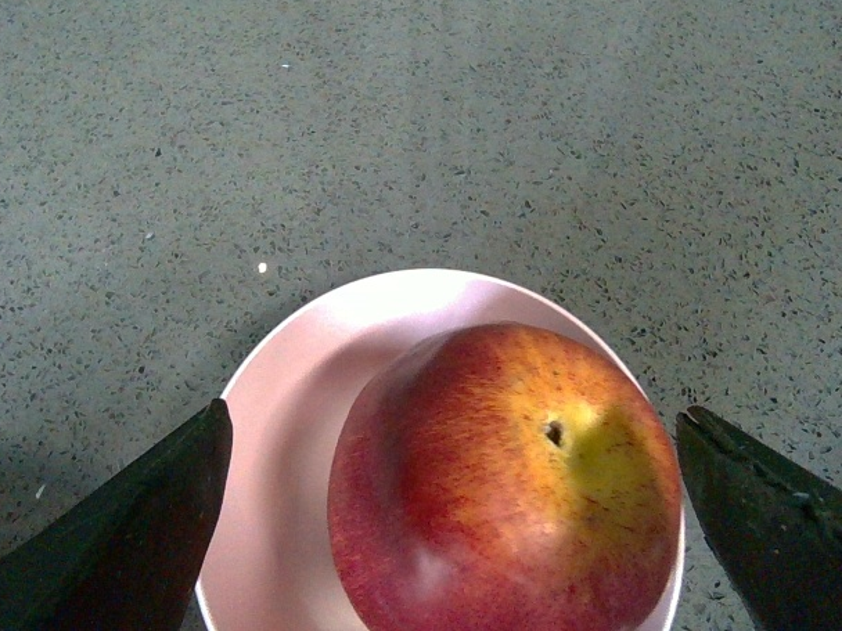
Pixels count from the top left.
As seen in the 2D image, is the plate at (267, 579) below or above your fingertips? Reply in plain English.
In the 2D image, the plate at (267, 579) is below the fingertips.
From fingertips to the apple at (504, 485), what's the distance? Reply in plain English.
Measured at the fingertips, my distance to the apple at (504, 485) is 15 millimeters.
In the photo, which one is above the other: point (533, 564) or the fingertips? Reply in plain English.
The fingertips appear above point (533, 564) in the photo.
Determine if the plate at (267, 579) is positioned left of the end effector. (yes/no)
Yes.
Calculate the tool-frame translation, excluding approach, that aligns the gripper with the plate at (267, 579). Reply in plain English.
To line the gripper up with the plate at (267, 579) in its own frame, it should move 43 millimeters left and 65 millimeters down.
